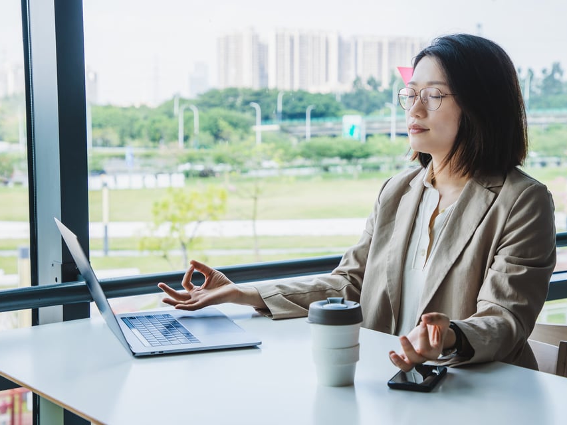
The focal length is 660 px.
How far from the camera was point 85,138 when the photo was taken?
79.9 inches

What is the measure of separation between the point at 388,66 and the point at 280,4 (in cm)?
187

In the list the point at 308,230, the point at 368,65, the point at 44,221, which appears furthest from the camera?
the point at 308,230

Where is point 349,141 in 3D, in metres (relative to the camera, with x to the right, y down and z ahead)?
(0.87, -0.94, 8.68)

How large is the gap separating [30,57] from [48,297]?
2.63 feet

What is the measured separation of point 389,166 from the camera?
9024mm

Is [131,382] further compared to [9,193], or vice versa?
[9,193]

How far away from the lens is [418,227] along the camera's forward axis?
1.91 metres

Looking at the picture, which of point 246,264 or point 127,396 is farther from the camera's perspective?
point 246,264

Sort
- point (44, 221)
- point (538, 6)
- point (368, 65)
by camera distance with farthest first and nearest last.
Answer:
point (368, 65)
point (538, 6)
point (44, 221)

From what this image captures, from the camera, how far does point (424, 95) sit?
186cm

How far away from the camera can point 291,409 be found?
1139mm

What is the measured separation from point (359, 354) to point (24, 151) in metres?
1.34

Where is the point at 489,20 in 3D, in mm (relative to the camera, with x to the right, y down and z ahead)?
(1631, -1518, 5247)

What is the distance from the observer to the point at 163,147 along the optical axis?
27.9 feet

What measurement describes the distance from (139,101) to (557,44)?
529cm

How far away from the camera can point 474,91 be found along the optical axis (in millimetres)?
1813

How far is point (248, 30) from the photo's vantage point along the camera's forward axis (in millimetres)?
8263

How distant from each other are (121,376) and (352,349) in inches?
18.2

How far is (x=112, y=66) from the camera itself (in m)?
7.67

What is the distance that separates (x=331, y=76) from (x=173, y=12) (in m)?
2.24

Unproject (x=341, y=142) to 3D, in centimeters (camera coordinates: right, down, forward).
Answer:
(77, -93, 879)

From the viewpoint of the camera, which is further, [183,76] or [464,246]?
[183,76]
